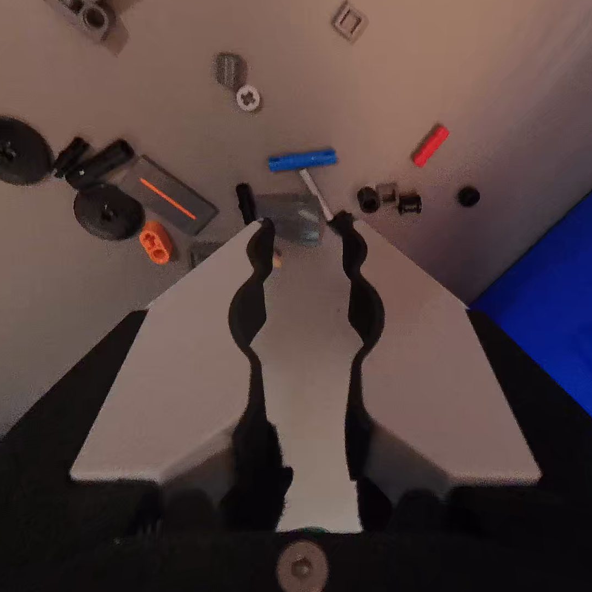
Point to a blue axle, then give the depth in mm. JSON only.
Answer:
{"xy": [302, 159], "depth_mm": 151}

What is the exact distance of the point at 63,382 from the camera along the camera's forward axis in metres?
0.079

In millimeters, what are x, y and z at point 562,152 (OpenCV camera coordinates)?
(100, -55, 159)

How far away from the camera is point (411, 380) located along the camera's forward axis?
3.10 inches

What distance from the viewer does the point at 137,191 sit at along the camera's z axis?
6.25 inches

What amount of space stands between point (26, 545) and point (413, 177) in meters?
0.151

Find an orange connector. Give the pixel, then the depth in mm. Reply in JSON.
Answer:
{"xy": [155, 240], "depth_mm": 171}

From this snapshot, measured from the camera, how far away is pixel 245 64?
135 millimetres

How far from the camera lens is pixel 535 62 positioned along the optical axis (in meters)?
0.138

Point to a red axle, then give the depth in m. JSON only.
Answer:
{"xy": [430, 144], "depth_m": 0.151}

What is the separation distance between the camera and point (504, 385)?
0.254 feet

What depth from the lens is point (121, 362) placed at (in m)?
0.082

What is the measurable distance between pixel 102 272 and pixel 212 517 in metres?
0.148

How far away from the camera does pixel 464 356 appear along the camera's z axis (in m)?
0.083

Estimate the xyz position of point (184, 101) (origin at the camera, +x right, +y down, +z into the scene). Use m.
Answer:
(-0.037, -0.065, 0.142)
